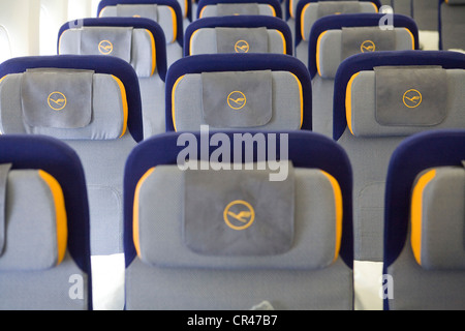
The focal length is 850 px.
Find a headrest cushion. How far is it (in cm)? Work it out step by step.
Location: (113, 46)
Edge pixels: (60, 36), (155, 53)
Size in the image = sqrt((155 - 60)^2 + (53 - 36)^2) = 97 px
True size ≈ 38.2 cm
Depth = focal length * true size / size in the image = 850 * 38.2 / 97 = 334.7 cm
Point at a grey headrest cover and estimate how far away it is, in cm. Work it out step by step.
Location: (237, 98)
Edge pixels: (203, 99), (272, 97)
Size in the image = sqrt((272 - 203)^2 + (99 - 97)^2) = 69 px
True size ≈ 20.2 cm
Depth = focal length * true size / size in the image = 850 * 20.2 / 69 = 248.8 cm
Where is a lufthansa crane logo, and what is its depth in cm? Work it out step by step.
Location: (239, 214)
Edge pixels: (223, 215), (254, 214)
Size in the image = sqrt((254 - 223)^2 + (215 - 214)^2) = 31 px
True size ≈ 6.4 cm
Depth = focal length * true size / size in the image = 850 * 6.4 / 31 = 175.5 cm
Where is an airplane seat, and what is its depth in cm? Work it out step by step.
Location: (238, 224)
Edge pixels: (126, 224), (349, 222)
Size in the image = sqrt((349 - 126)^2 + (224 - 222)^2) = 223 px
True size ≈ 46.7 cm
Depth = focal length * true size / size in the image = 850 * 46.7 / 223 = 178.0 cm
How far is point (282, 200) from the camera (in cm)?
174.9
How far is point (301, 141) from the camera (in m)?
1.825
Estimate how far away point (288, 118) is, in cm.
251.0
